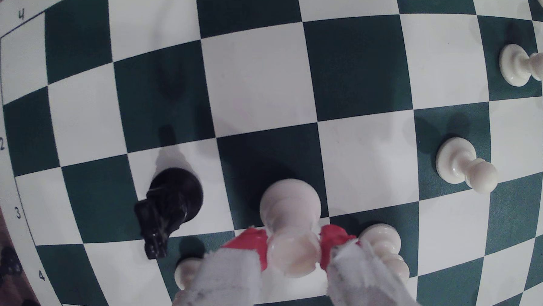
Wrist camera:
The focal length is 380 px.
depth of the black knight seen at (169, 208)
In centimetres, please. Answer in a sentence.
That's 12.0 cm.
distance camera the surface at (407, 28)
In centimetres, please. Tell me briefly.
About 12.6 cm.
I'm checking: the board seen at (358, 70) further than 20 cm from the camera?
no
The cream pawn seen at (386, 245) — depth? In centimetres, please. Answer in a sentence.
It's 13.9 cm away.
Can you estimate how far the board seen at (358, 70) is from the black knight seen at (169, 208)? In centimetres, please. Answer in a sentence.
It comes to 8.2 cm.
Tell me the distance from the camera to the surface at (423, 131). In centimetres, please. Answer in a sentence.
Its depth is about 13.5 cm.
